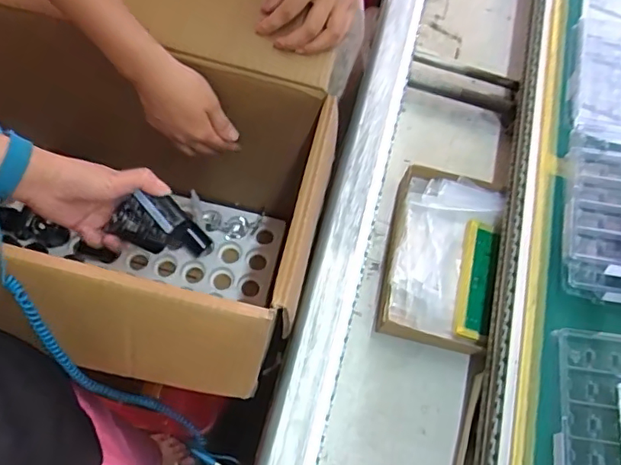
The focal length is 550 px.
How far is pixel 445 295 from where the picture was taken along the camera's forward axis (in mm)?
648

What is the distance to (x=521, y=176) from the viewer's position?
2.120 feet

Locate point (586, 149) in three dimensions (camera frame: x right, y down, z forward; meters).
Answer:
(0.307, -0.092, 0.609)

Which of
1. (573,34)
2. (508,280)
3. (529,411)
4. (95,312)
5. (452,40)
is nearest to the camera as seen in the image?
(95,312)

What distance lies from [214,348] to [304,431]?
110mm

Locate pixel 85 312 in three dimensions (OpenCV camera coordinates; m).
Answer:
(-0.194, 0.069, 0.472)

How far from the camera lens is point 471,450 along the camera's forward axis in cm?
55.4

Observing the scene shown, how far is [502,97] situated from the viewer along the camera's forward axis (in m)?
0.769

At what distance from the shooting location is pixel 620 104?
2.155 feet

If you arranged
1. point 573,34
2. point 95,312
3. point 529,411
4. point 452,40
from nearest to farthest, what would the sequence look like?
point 95,312, point 529,411, point 573,34, point 452,40

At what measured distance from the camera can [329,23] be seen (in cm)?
54.2

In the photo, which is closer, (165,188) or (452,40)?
(165,188)

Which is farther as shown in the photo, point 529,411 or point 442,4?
point 442,4

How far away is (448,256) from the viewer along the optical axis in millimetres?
673

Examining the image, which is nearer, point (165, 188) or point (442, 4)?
point (165, 188)

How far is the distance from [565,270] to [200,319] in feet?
1.193

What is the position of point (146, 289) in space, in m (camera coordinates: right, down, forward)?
(-0.137, 0.048, 0.457)

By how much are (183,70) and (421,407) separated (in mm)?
441

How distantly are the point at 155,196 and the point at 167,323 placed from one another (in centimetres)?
11.8

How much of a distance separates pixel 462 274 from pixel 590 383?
18.9 cm

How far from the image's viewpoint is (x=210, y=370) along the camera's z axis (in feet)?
1.627

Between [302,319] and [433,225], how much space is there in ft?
0.797

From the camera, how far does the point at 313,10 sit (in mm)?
522
